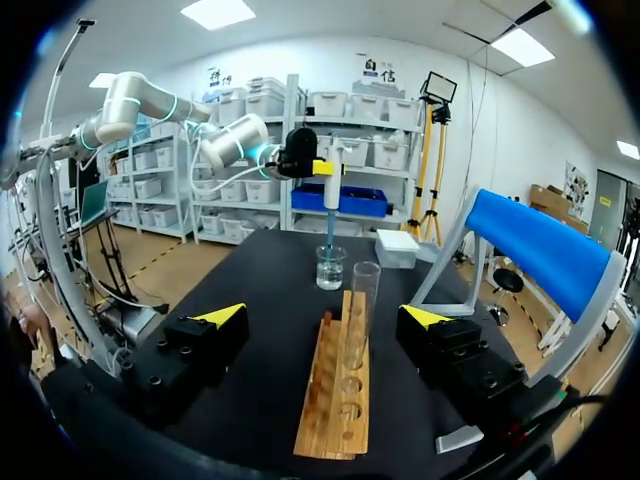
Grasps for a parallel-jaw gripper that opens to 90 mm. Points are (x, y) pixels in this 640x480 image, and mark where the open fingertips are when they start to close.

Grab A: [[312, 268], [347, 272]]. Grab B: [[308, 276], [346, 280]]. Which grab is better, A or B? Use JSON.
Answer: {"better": "A", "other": "misses"}

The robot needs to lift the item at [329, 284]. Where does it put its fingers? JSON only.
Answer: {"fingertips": [[311, 268], [347, 272]]}

